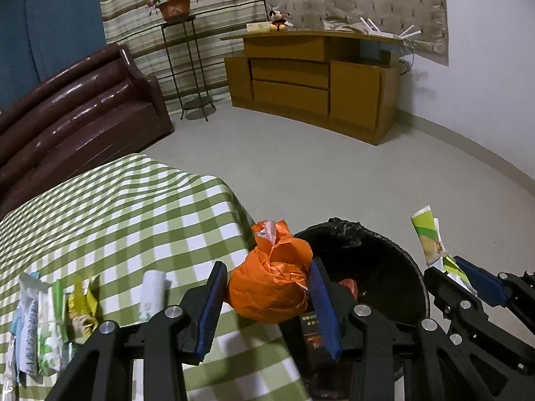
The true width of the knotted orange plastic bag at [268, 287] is 1.3in.
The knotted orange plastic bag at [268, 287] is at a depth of 3.8in.
